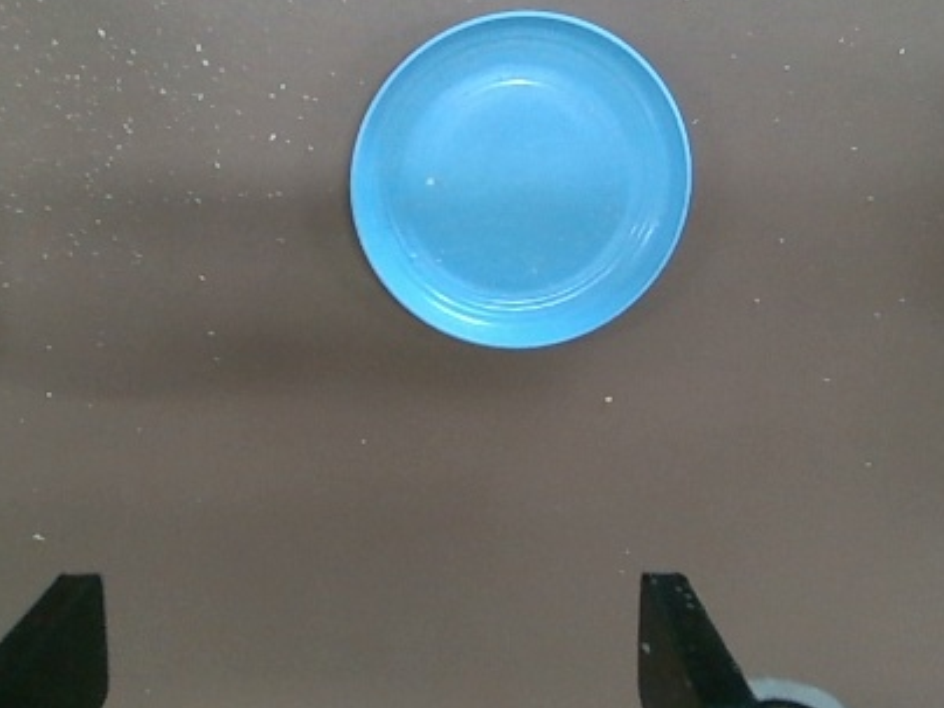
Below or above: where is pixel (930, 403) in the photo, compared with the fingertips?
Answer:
Above
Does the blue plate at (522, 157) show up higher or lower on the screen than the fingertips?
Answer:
Higher
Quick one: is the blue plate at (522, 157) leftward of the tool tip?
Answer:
No
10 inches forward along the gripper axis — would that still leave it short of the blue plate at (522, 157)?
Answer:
Yes
